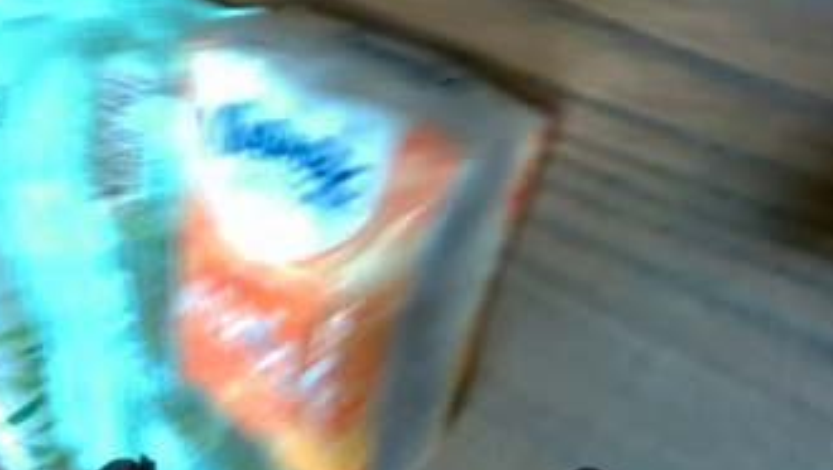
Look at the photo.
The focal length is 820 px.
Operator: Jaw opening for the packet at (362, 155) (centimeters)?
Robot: It measures about 5.2 cm.
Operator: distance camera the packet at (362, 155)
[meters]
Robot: That's 0.106 m.
